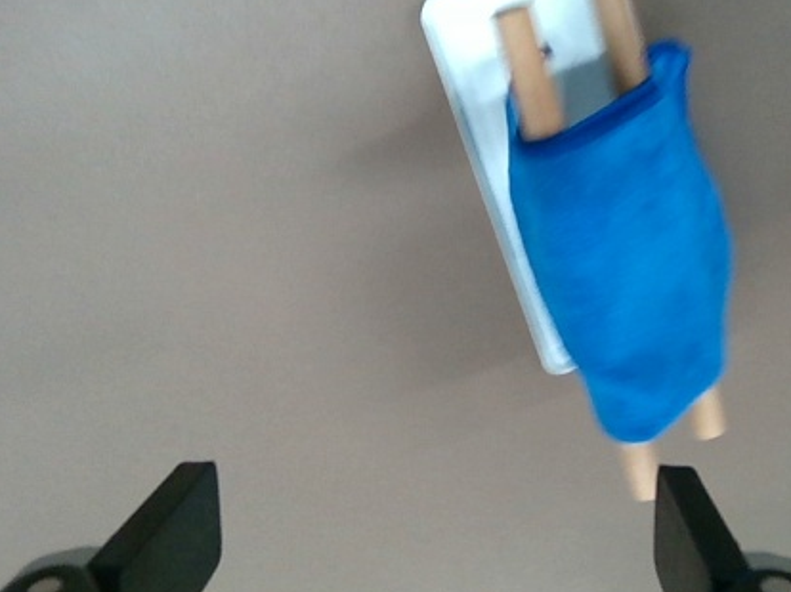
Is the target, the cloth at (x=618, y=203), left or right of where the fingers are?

Right

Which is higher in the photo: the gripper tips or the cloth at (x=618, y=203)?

The cloth at (x=618, y=203)

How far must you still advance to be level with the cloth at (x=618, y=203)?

13.7 centimeters

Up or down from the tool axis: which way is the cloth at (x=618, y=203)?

Up

